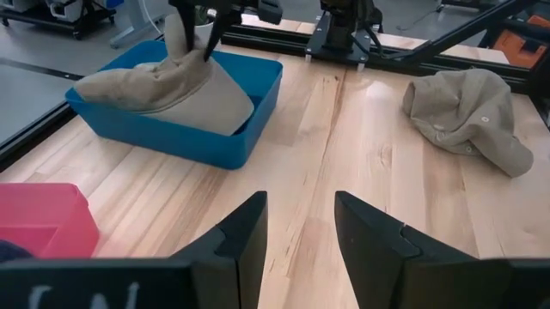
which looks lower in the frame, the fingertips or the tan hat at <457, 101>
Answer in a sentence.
In the frame, the fingertips appear lower than the tan hat at <457, 101>.

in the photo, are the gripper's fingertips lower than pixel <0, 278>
Nope.

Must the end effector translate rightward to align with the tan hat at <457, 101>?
Yep

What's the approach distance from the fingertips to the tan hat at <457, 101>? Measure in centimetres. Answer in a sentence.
In the pointing direction, the distance still to close between the jaws and the tan hat at <457, 101> is 31.6 cm.

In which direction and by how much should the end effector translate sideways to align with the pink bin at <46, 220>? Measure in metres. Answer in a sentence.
The left-right offset of the pink bin at <46, 220> with respect to the end effector is 0.256 m to the left.

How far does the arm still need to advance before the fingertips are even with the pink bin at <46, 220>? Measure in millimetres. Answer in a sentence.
The along-axis distance from the fingertips to the pink bin at <46, 220> works out to 154 mm.

